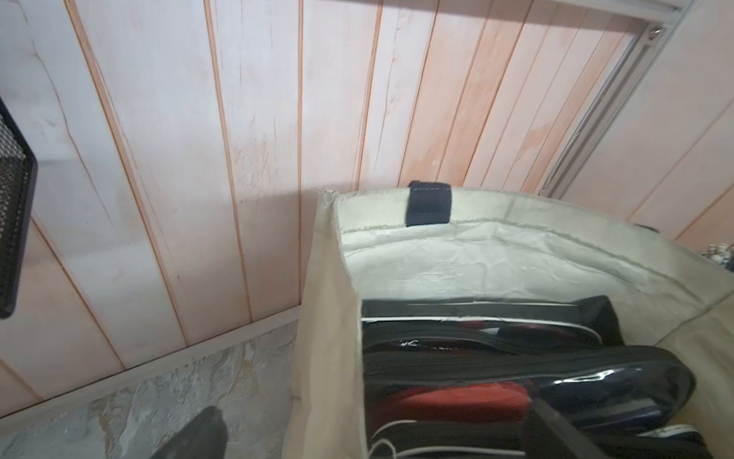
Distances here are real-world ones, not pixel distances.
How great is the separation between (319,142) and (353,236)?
0.134 m

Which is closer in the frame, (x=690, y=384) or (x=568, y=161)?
(x=690, y=384)

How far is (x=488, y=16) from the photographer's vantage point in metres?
0.317

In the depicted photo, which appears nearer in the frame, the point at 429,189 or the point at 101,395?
the point at 429,189

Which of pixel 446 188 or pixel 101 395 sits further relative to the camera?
pixel 101 395

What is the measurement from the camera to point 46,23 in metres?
0.174

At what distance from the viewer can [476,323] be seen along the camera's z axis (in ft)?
0.832

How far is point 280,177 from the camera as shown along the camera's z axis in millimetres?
307

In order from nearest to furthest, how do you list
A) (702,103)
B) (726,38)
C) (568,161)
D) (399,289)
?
(399,289) → (726,38) → (702,103) → (568,161)

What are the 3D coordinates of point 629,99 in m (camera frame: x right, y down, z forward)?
(0.440, -0.203, 0.521)

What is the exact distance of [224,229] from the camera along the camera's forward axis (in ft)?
1.014

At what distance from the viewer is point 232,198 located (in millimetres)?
294

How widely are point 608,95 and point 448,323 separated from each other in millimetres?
525

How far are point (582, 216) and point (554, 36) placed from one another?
27.0 centimetres

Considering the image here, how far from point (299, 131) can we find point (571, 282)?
0.265 meters

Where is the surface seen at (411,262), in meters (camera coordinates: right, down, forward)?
(0.034, 0.024, 0.241)

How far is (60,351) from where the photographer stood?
292mm

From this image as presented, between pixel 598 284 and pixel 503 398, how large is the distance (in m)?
0.123

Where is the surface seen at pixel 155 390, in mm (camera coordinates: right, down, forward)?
(-226, 161, 342)

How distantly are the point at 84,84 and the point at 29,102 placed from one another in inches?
1.17

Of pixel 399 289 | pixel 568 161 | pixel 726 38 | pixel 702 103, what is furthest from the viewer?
pixel 568 161

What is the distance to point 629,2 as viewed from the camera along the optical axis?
377mm

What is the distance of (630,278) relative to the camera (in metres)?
0.239
